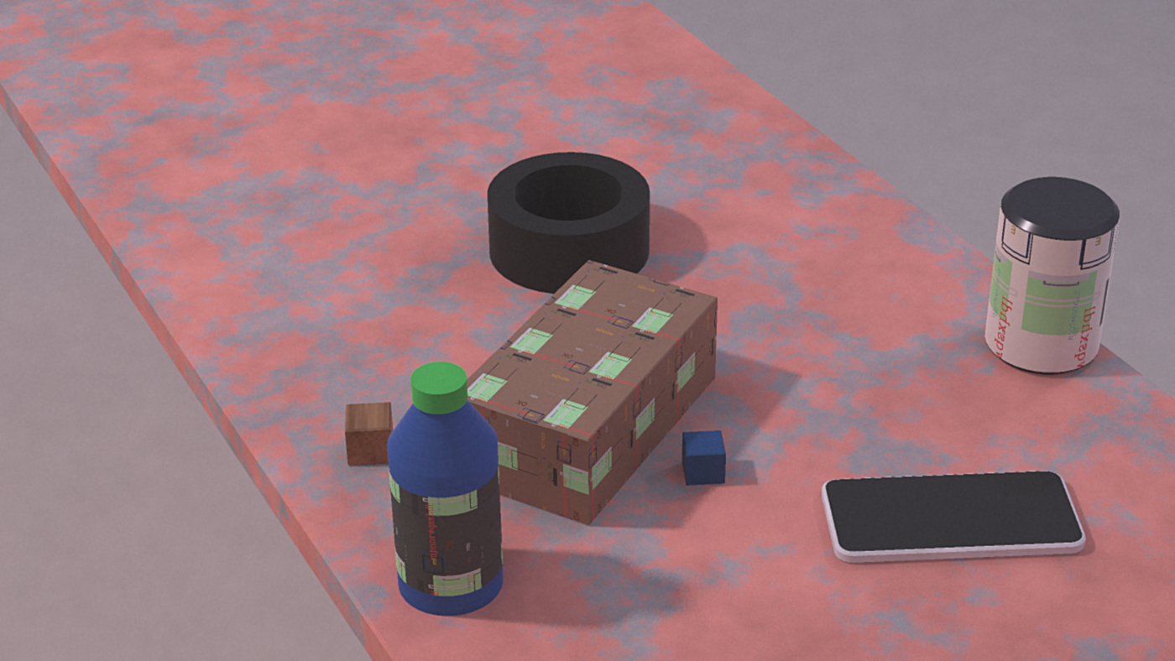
how far is the can near <1051, 274> from the box near <594, 386> in real life
Measure in m. Roughly is fine.
~0.3 meters

Could you estimate how far the can near <1051, 274> is from the camera (m)? Roughly is fine.
~1.3 meters

What depth would a depth sensor at the camera report for the spot at pixel <524, 330> (m)? Roughly is fine.
~1.3 meters

what is distance of the box near <594, 386> to the camera
Measure in m. Roughly is fine.
~1.2 meters

